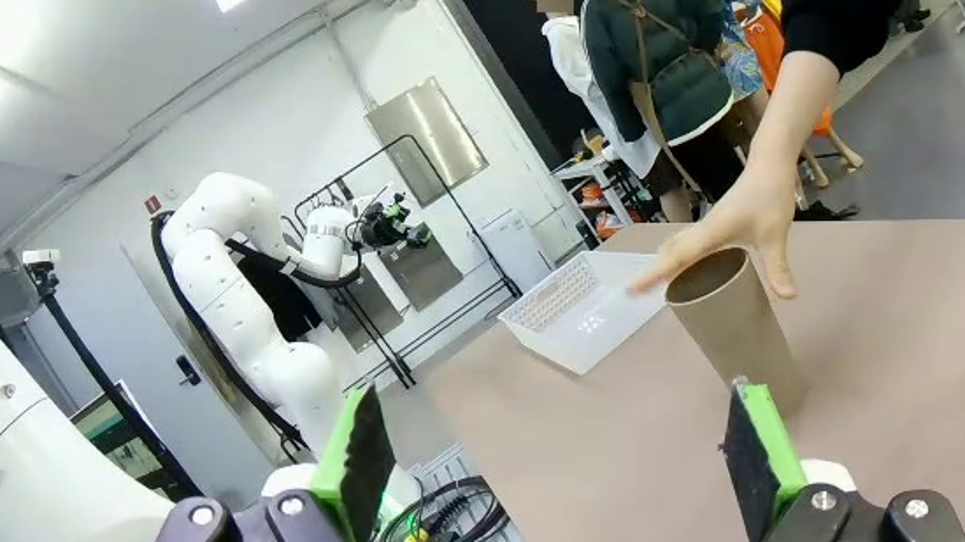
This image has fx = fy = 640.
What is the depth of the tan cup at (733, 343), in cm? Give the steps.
True span ≈ 6.8 cm
Edges: (709, 358), (774, 319)
Span in pixels = √((774 - 709)² + (358 - 319)²) = 76 px
Depth = focal length · true span / span in pixels = 640 · 6.8 / 76 = 57.3 cm
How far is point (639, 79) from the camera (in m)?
2.363
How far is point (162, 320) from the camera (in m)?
3.517
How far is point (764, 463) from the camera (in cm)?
10.6
